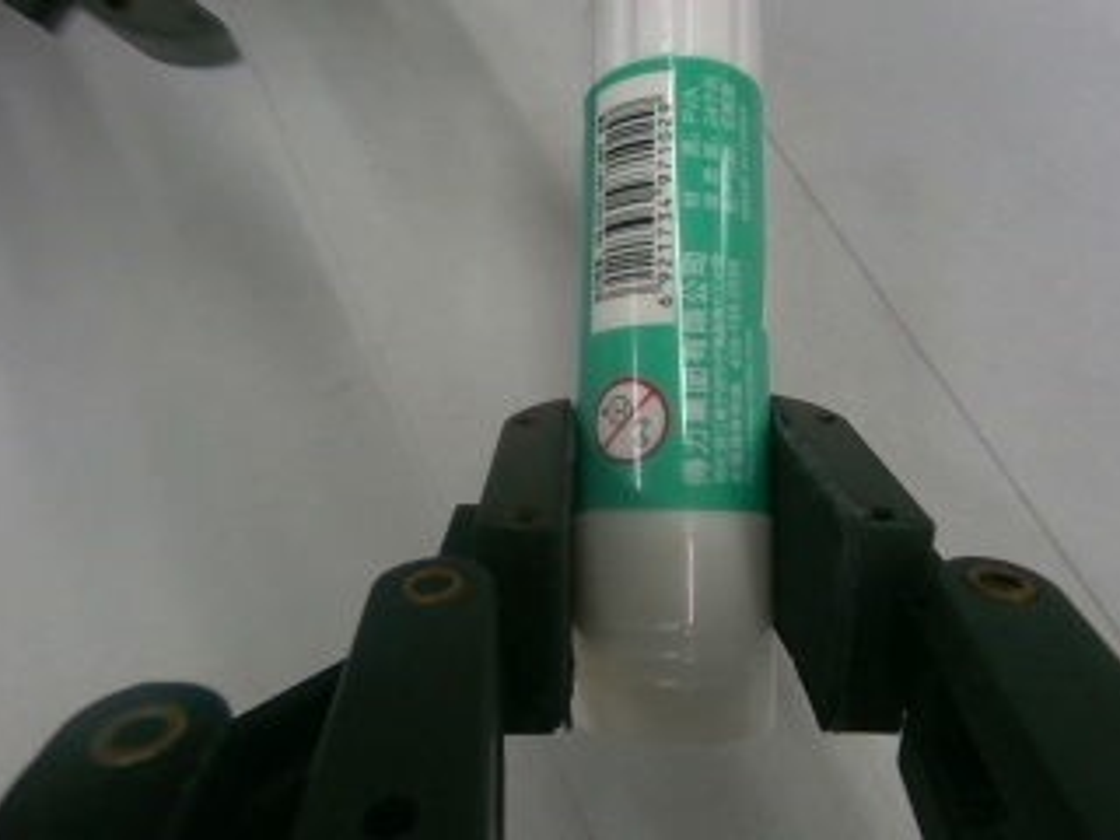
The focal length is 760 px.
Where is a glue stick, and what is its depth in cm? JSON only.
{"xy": [670, 397], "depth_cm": 7.6}
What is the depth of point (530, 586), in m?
0.070
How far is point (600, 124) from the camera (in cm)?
8.4
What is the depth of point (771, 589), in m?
0.082
